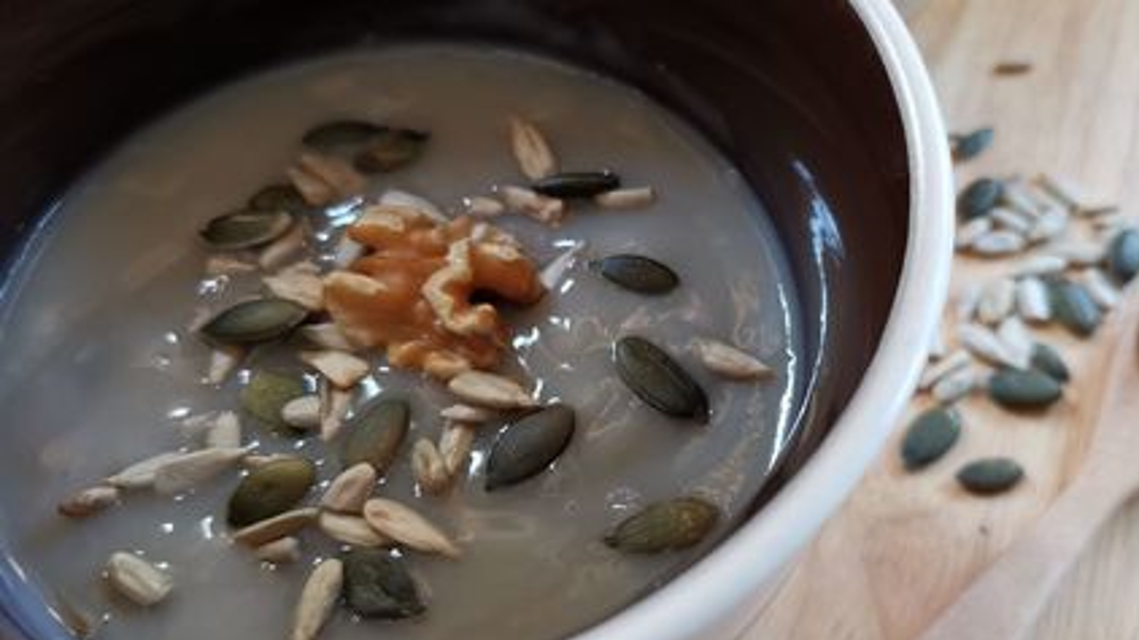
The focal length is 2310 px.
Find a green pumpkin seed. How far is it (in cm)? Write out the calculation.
Pixel: (665, 527)
Opposite edges: (605, 544), (719, 511)
Size in pixels = sqrt((719 - 605)^2 + (544 - 511)^2) = 119 px
Physical size: about 1.2 cm
Distance from the camera = focal length * physical size / size in pixels = 2310 * 1.2 / 119 = 23.3 cm
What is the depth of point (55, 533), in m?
0.252
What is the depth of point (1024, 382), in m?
0.322
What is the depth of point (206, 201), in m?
0.287
